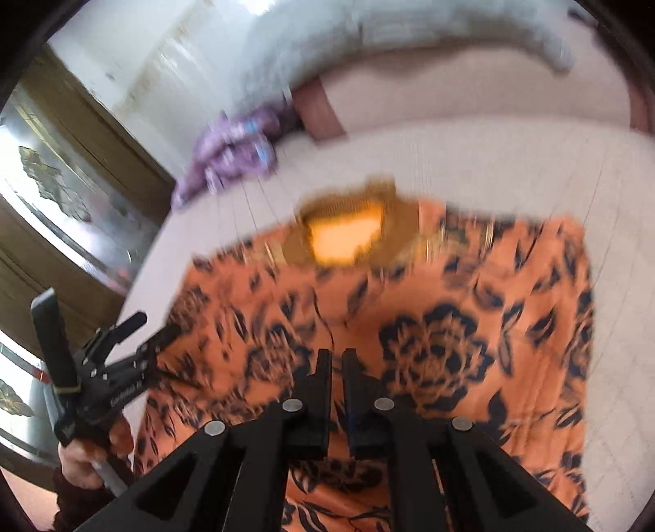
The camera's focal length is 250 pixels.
**Is the surface at (298, 350) or the surface at (406, 152) the nearer one?
1: the surface at (298, 350) 2: the surface at (406, 152)**
1

**Looking at this photo, what's the depth of the surface at (154, 276)?
1: 31.0 centimetres 2: 19.0 centimetres 3: 50.3 centimetres**
3

**Would you say the surface at (228, 271) or the surface at (420, 311) is farther from the camera?
1: the surface at (420, 311) 2: the surface at (228, 271)**
2

